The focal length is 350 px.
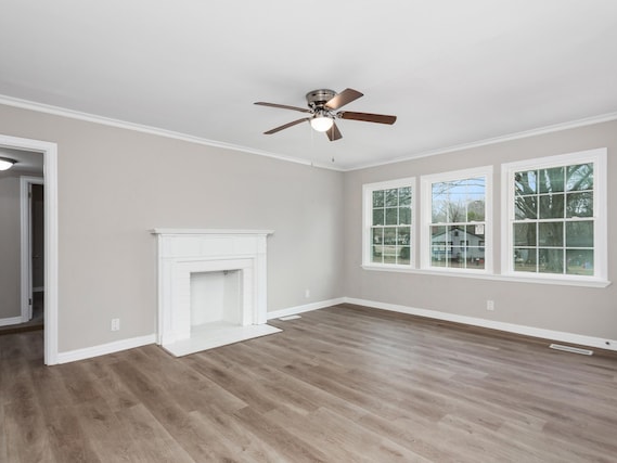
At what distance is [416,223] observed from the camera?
579 centimetres

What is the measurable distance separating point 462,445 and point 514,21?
2.71 m

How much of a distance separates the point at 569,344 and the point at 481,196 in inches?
84.5

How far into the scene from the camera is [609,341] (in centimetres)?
396

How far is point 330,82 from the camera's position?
3.04m

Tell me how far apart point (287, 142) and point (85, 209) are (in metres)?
2.65

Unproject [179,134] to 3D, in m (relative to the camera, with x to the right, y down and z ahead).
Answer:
(-1.68, -1.26, 4.60)

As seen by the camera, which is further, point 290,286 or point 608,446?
point 290,286

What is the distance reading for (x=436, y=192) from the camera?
564cm

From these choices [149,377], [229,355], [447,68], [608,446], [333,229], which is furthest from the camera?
[333,229]

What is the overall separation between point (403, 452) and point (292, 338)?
8.23 ft

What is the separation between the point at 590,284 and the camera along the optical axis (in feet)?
13.4

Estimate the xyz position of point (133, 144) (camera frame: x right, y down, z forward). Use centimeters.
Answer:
(-211, -105, 425)

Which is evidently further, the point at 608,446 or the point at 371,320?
the point at 371,320

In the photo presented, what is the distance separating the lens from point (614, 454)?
2141 millimetres

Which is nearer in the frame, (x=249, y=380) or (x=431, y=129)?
(x=249, y=380)

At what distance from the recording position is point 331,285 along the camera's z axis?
6.66m

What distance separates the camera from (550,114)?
3888 millimetres

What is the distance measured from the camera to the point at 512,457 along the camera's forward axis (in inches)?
83.8

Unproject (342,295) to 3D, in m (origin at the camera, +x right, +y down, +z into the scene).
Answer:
(0.66, 1.25, 6.88)

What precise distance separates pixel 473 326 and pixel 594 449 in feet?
9.41

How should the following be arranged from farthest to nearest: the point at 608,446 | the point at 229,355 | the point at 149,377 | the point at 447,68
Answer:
the point at 229,355
the point at 149,377
the point at 447,68
the point at 608,446

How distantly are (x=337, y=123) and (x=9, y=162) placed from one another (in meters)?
4.48
